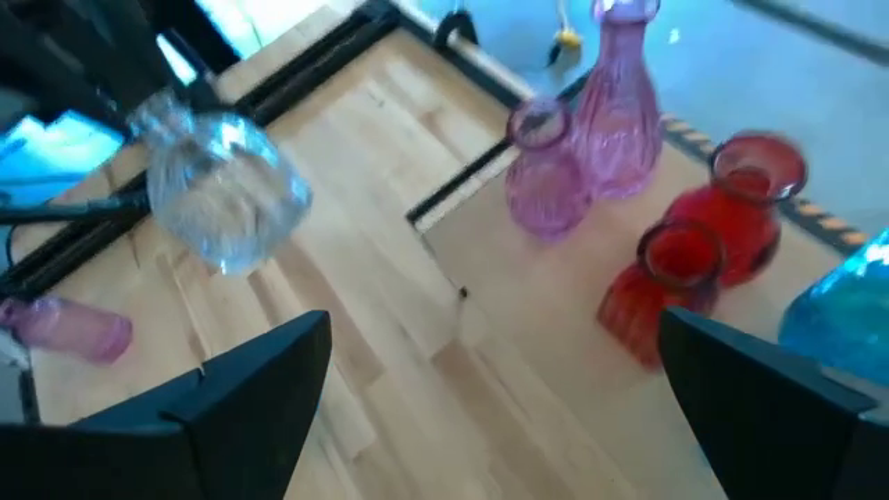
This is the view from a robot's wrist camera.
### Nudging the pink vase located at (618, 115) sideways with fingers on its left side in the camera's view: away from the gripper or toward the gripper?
Away from the gripper

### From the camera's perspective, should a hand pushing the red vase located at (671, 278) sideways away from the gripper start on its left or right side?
Left

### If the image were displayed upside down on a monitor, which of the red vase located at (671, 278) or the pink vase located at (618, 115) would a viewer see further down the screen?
The pink vase

